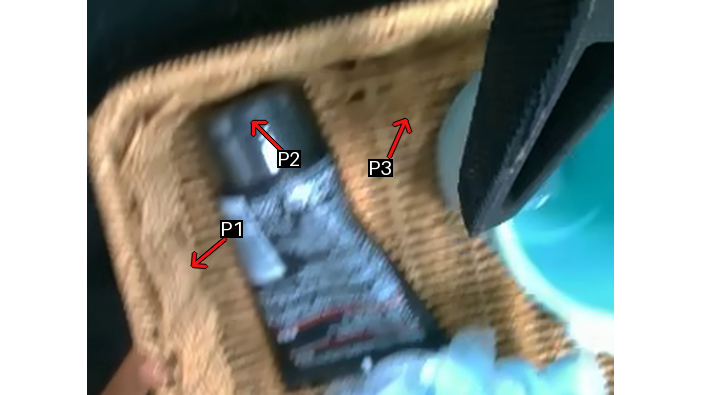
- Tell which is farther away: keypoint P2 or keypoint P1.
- I'd go with keypoint P1.
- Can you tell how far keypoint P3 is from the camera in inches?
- Depth: 9.7 inches.
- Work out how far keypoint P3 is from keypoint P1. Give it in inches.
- Around 4.4 inches, point to point.
